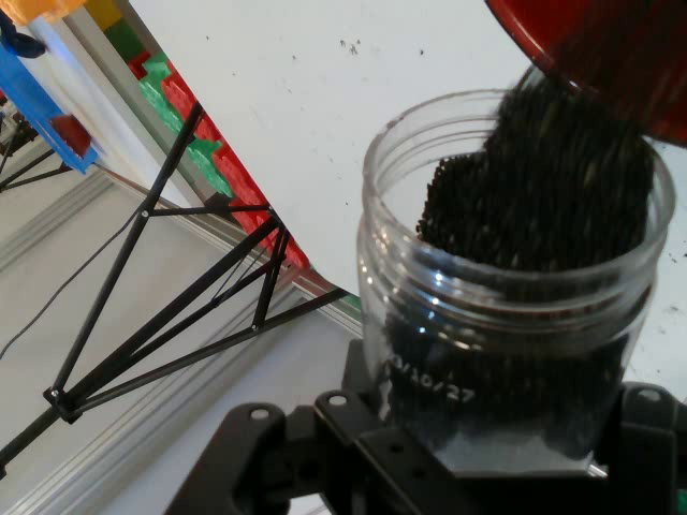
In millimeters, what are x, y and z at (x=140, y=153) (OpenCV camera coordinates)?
(-452, -229, 1451)

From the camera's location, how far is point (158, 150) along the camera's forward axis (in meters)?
1.355

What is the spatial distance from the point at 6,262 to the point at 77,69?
4.552ft

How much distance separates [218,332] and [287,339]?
16.3cm

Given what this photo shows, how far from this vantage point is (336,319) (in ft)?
3.786

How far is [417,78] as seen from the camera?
407 mm

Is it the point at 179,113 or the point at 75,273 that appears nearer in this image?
the point at 179,113

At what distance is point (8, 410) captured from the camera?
1.676 metres

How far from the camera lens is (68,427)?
1340mm

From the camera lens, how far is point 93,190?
8.587 ft

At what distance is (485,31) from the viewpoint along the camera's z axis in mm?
332

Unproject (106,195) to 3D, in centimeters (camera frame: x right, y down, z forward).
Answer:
(-92.8, -23.9, 256.0)

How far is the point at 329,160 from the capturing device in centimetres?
61.6

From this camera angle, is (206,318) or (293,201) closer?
(293,201)

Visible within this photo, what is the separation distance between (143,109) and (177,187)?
0.172 m

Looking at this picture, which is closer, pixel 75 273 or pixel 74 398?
pixel 74 398

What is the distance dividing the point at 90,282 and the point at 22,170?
55.13 inches

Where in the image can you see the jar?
[515,322]
